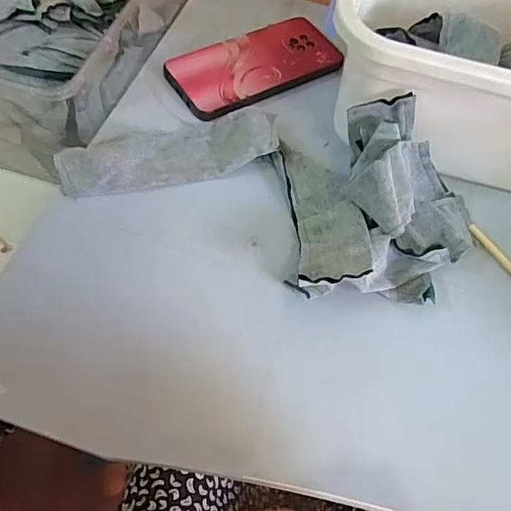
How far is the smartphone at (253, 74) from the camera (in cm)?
48.2
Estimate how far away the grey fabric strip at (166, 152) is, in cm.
41.8
